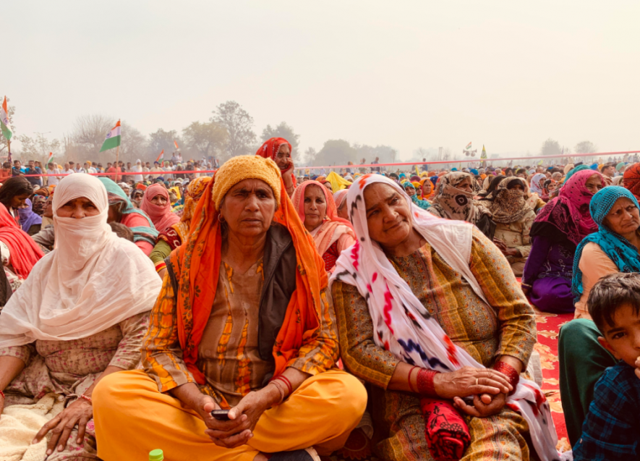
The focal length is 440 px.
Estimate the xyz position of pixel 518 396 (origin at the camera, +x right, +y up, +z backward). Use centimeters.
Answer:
(87, -73, -194)

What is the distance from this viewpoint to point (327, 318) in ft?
7.18

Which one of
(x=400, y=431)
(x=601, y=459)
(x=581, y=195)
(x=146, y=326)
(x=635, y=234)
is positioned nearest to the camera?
(x=601, y=459)

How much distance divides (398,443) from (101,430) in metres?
1.29

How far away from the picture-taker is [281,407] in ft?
6.27

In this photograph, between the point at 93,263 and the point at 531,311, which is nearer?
the point at 531,311

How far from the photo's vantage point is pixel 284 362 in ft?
6.72

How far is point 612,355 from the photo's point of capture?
6.28 ft

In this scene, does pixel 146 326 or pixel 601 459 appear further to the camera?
pixel 146 326

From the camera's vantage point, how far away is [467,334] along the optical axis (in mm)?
2105

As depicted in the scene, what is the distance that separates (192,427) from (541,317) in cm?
393

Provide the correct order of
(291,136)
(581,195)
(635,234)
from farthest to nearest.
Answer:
(291,136) → (581,195) → (635,234)

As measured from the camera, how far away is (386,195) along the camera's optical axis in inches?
85.8

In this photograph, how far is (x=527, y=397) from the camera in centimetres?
194

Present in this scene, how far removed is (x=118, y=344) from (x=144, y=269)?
0.44m

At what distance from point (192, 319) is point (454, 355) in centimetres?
123

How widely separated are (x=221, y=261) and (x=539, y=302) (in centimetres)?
384

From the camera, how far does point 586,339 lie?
6.45 ft

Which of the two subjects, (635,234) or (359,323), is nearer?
(359,323)

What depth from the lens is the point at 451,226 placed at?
2.24 meters

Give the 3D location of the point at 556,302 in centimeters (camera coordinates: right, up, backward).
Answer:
(246, -75, -460)

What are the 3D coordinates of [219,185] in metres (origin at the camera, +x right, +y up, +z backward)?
(-0.49, 0.22, -2.15)

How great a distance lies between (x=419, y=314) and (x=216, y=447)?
108 centimetres
